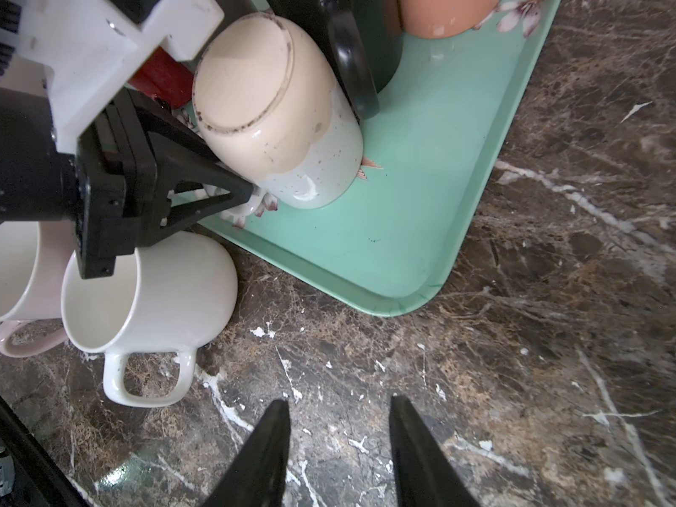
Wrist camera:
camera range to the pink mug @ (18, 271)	23.2 cm
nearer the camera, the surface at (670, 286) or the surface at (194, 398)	the surface at (670, 286)
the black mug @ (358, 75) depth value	16.0 cm
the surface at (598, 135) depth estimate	17.6 cm
